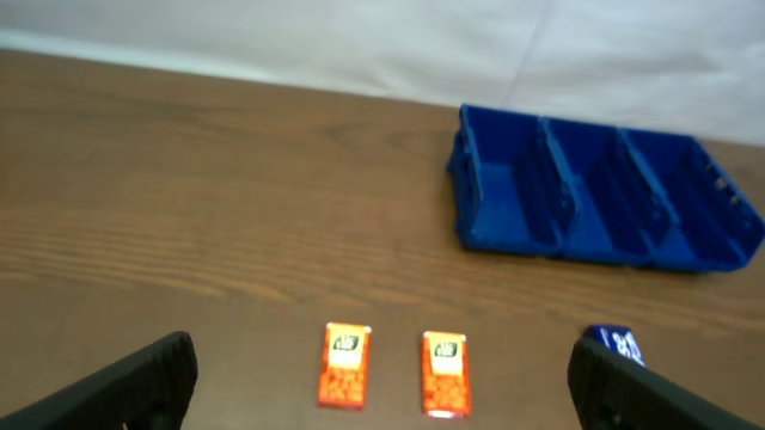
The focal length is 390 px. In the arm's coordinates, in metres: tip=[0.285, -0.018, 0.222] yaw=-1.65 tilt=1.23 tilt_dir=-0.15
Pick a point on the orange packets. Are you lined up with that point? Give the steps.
Orange packets: at (344, 366)
Where the gripper would land if lowered straight down: below the image
Offset right in the image ≈ 0.004 m
Offset up in the image ≈ 0.083 m
Image right, in the arm's axes = (cos(yaw), sin(yaw)) = (cos(-1.65), sin(-1.65)) = (-0.079, -0.997)
Image up, in the arm's axes = (-sin(yaw), cos(yaw)) = (0.997, -0.079)
Move = offset right * image right + offset up * image up = 0.004 * (-0.079, -0.997) + 0.083 * (0.997, -0.079) = (0.082, -0.011) m
Target = tip + move = (0.285, -0.018) + (0.082, -0.011) = (0.367, -0.029) m
Distance to move = sqrt(0.082^2 + (-0.011)^2) = 0.083 m
Lined up (within 0.02 m)? 0.083 >= 0.02, so no
